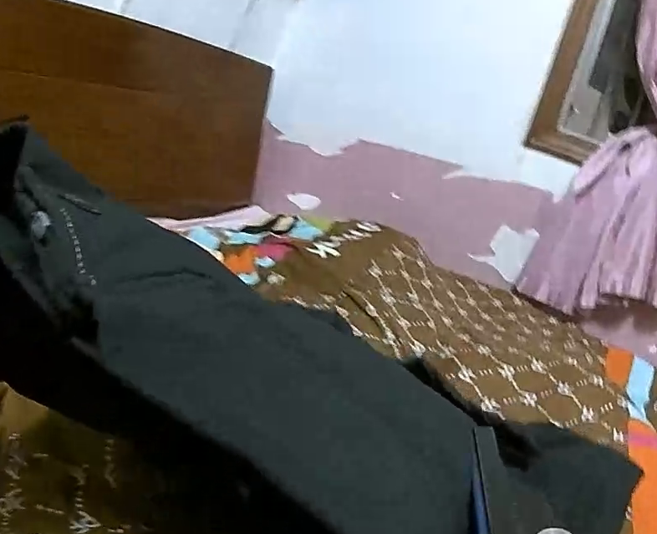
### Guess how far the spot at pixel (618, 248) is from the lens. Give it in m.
1.20

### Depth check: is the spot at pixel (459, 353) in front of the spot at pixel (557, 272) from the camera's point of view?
Yes.

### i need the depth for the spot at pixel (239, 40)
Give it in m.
1.48

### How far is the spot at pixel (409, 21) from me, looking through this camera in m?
1.48

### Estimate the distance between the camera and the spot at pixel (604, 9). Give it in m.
1.26

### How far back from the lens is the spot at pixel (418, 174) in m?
1.52

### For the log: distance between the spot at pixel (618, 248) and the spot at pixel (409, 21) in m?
0.94

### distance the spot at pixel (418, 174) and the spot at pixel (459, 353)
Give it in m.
0.81

